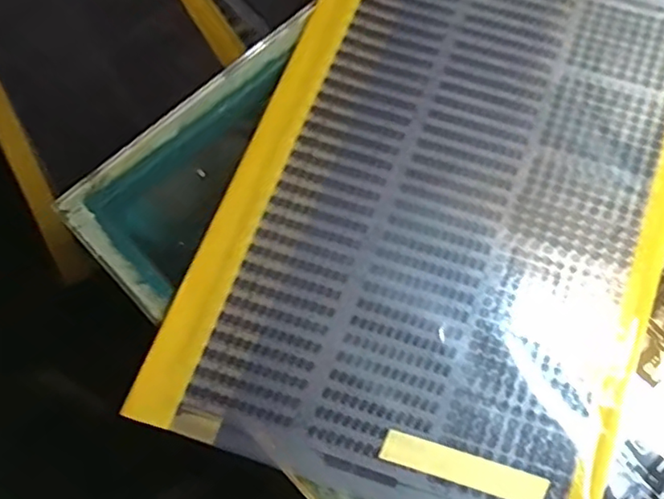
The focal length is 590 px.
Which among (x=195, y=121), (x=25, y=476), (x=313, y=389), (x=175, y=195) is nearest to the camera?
(x=313, y=389)

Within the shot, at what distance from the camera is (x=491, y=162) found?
44.7 centimetres

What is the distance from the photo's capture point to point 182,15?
859 millimetres

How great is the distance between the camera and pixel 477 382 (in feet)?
1.279

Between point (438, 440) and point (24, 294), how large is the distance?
4.226 feet

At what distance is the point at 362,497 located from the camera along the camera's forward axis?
0.390 metres

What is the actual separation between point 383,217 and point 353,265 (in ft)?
0.142

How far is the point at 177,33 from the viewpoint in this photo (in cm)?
87.3

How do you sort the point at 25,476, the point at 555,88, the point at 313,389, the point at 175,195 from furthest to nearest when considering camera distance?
the point at 25,476
the point at 175,195
the point at 555,88
the point at 313,389

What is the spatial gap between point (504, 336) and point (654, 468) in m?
0.135

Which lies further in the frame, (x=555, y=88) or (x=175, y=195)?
(x=175, y=195)

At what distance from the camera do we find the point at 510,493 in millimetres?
359

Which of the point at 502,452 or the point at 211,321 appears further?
the point at 211,321

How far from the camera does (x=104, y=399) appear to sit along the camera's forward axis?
1348mm

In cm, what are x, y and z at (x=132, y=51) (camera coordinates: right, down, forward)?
(-25.2, -25.6, 88.2)

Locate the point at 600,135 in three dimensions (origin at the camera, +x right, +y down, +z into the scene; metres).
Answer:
(0.210, -0.090, 0.437)

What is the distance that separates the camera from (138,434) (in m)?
1.330

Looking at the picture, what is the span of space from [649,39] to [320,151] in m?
0.285

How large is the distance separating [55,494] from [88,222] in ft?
3.258

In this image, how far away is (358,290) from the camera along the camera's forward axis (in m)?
0.430

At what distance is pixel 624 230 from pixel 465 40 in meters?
0.203

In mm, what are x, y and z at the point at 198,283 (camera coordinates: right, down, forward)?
(-92, 27, 454)

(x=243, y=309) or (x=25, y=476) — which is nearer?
(x=243, y=309)
